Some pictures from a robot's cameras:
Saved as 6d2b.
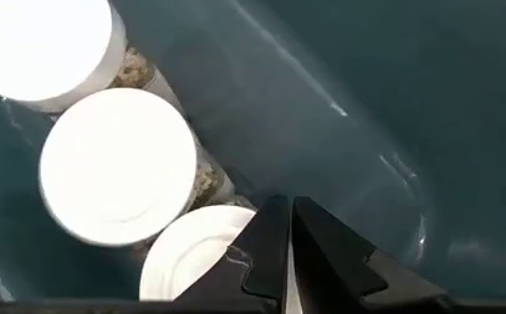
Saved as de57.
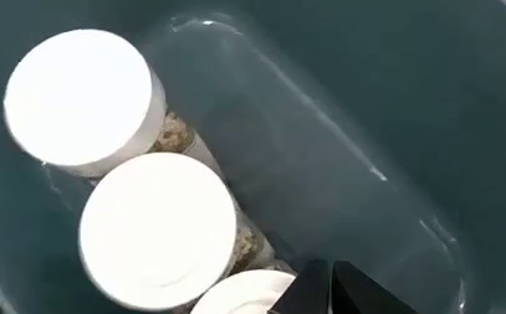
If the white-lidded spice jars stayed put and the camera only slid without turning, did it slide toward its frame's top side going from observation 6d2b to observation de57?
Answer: yes
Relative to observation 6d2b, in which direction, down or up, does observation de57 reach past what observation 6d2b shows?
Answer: up
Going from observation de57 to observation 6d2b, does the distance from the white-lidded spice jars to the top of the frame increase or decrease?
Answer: decrease
